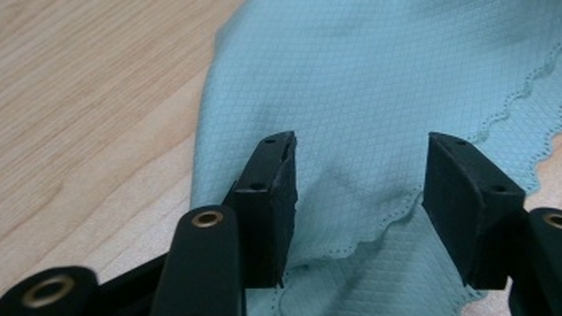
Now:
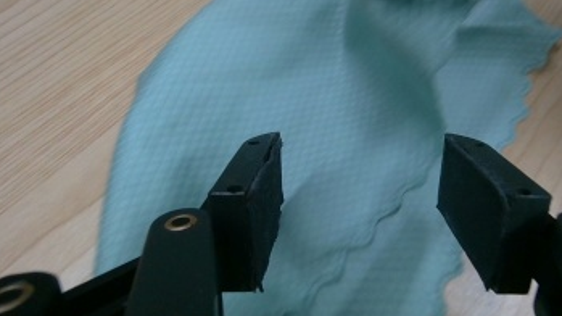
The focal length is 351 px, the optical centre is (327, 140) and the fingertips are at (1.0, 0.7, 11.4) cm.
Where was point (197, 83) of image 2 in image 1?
[274, 36]
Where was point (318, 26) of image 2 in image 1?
out of view
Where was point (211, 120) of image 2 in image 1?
[287, 71]
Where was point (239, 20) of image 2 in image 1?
out of view
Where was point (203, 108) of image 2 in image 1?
[280, 60]
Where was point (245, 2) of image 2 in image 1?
out of view
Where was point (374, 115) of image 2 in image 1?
[439, 74]
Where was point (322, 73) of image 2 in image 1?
[389, 32]
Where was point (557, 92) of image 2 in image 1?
out of view
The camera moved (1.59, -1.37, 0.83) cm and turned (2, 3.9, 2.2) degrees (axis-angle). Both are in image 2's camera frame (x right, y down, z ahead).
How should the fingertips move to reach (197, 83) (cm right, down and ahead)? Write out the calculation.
In image 1: (274, 36)
Lens distortion: small
With the camera's turn undone = (274, 36) rotated by (-2, -3.9, -2.2) degrees = (246, 51)
Parallax in x = 246 - 197 = 49 px
Pixels from centre = 246 - 327 = -81 px
Depth = (focal length * move right - pixels from centre * move ahead) / parallax = (351 * 1.59 - (-81) * 0.83) / 49 = (558.09 - (-67.23)) / 49 = 625.32 / 49 = 12.8 cm
Right of the camera = (x - centre x) * depth / focal length = (197 - 327) * 12.8 / 351 = -4.7 cm
Down from the camera = (y - centre y) * depth / focal length = (83 - 140) * 12.8 / 351 = -2.1 cm
Offset = (right, down, depth) - fingertips = (-4.7, -2.1, 12.8) - (1.0, 0.7, 11.4) = (-5.7, -2.8, 1.4) cm
Is that point where the fingertips would close? no
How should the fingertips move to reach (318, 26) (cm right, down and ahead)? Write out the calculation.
In image 1: out of view, so can't triangulate
Depth ~ 14.8 cm
Right of the camera = (x - centre x) * depth / focal length = (318 - 327) * 14.8 / 351 = -0.4 cm
Down from the camera = (y - centre y) * depth / focal length = (26 - 140) * 14.8 / 351 = -4.8 cm
Offset = (right, down, depth) - fingertips = (-0.4, -4.8, 14.8) - (1.0, 0.7, 11.4) = (-1.4, -5.5, 3.4) cm
Is that point where the fingertips would close? no
